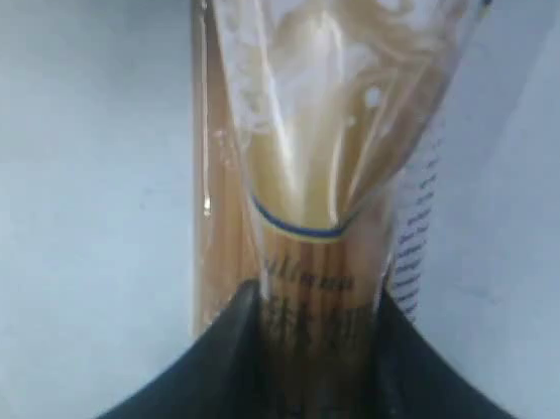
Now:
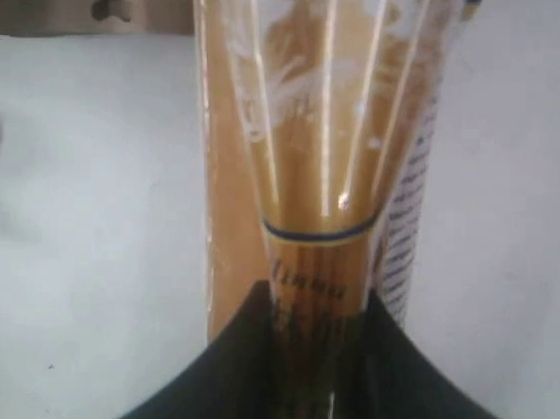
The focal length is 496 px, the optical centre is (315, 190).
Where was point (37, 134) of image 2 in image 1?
out of view
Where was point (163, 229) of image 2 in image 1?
[155, 244]
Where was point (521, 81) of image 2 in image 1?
out of view
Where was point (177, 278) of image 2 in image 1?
[169, 308]
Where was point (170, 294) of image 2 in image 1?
[157, 328]
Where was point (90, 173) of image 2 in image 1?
[44, 162]
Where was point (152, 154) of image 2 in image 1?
[146, 141]
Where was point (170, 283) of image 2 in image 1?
[158, 314]
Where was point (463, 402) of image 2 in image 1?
on the gripper
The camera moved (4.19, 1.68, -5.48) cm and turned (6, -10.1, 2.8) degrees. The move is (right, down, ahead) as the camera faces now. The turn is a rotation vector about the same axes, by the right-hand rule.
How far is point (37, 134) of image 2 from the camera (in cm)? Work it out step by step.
In image 1: out of view, so can't triangulate
Depth by eye ≈ 19.8 cm
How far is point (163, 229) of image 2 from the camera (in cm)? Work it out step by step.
In image 1: (155, 244)
Lens distortion: small
Without the rotation = (155, 244) rotated by (-6, 10.1, -2.8) degrees = (249, 300)
Disparity in x = 249 - 163 = 86 px
Pixels from centre = 249 - 315 = -66 px
Depth = (focal length × move right - pixels from centre × move ahead) / disparity = (496 × 4.19 - (-66) × (-5.48)) / 86 = (2078.24 - 361.68) / 86 = 1716.56 / 86 = 20.0 cm
